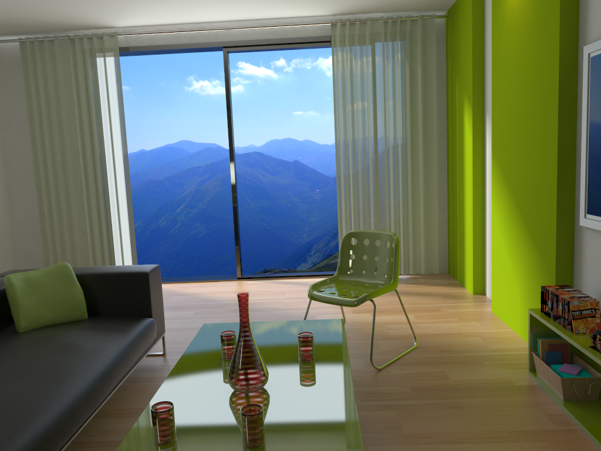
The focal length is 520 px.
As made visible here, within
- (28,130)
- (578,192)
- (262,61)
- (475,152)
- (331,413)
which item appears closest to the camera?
(331,413)

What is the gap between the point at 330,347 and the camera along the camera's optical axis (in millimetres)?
2546

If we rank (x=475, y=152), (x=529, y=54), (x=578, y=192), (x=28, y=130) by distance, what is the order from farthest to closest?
1. (x=28, y=130)
2. (x=475, y=152)
3. (x=529, y=54)
4. (x=578, y=192)

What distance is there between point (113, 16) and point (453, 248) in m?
3.92

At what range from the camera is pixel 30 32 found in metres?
5.19

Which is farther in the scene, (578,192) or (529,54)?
(529,54)

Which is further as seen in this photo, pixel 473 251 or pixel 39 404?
pixel 473 251

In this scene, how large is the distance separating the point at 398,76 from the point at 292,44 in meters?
1.12

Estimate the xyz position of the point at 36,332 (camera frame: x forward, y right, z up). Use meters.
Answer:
(2.86, -1.45, -0.59)

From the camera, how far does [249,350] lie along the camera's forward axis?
206 cm

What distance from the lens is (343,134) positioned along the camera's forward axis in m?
5.21

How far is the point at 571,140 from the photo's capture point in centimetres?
287

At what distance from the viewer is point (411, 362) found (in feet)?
10.5

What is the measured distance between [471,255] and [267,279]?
6.97 ft

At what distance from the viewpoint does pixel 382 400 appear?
272cm

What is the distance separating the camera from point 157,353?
11.5 ft

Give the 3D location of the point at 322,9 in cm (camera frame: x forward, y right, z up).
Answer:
(486, 21, 201)

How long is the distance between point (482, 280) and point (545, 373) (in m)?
1.91

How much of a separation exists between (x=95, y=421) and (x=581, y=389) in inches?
95.3

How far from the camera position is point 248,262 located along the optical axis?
38.9ft

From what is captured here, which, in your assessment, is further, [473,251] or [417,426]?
[473,251]

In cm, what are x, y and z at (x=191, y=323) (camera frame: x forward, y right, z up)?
(418, -88, -78)

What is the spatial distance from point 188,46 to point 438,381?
4061mm
